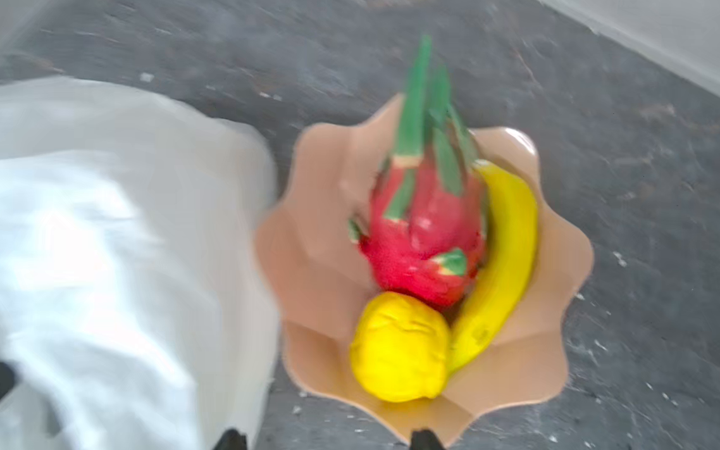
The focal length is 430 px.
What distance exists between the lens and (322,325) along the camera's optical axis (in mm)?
353

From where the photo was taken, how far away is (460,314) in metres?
0.339

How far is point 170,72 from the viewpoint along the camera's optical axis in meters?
0.432

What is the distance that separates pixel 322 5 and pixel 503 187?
0.933 feet

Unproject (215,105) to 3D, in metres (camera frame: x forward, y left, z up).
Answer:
(0.423, 0.148, 0.114)

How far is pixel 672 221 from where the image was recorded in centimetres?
41.0

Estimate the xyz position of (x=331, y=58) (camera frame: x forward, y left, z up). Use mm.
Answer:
(445, 31, 166)

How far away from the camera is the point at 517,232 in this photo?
33.7 centimetres

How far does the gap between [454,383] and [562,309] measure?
9.6 cm

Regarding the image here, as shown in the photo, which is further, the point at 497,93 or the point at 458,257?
the point at 497,93

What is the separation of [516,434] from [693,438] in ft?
0.463

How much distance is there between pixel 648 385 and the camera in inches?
14.47

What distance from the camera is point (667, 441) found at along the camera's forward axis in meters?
0.356

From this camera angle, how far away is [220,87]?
42.9 centimetres

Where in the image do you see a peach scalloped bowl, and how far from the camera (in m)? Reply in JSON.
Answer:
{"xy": [555, 325], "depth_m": 0.327}

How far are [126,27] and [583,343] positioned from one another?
539mm

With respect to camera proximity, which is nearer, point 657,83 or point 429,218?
point 429,218
